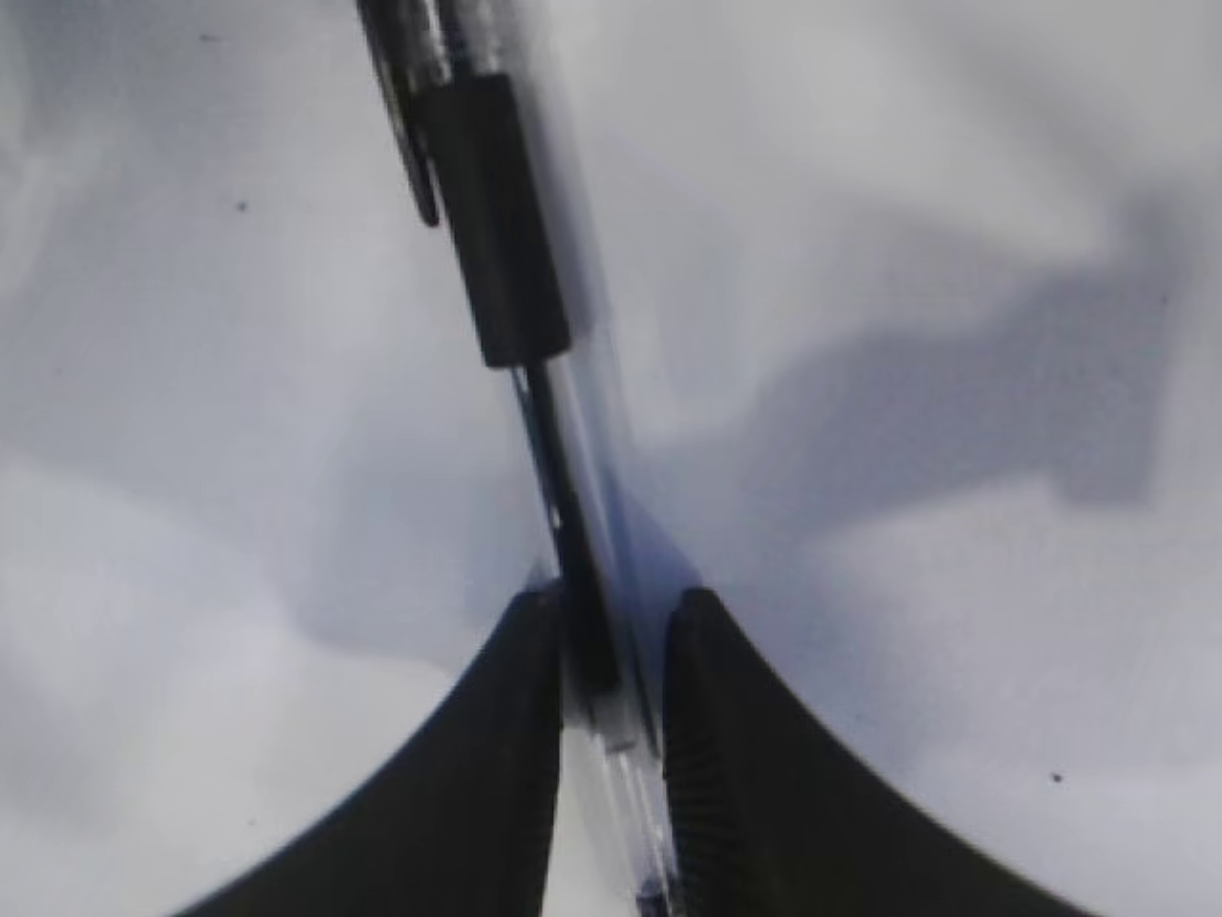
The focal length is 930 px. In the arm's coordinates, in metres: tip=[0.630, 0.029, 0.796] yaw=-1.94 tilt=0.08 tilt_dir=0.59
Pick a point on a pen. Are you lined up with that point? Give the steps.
Pen: at (499, 249)
Going straight down, the gripper lands at: (605, 618)
Gap right in the picture ≈ -0.011 m
Gap up in the picture ≈ 0.048 m
Picture right, in the arm's axes = (cos(yaw), sin(yaw)) = (cos(-1.94), sin(-1.94)) = (-0.361, -0.933)
Picture up, in the arm's axes = (-sin(yaw), cos(yaw)) = (0.933, -0.361)
Move = gap right × picture right + gap up × picture up = -0.011 × (-0.361, -0.933) + 0.048 × (0.933, -0.361) = (0.049, -0.007) m
Target = tip + move = (0.630, 0.029) + (0.049, -0.007) = (0.679, 0.022) m
Length of the move = √(0.049² + (-0.007)²) = 0.049 m
Lined up (within 0.02 m)? 0.049 ≥ 0.02, so no
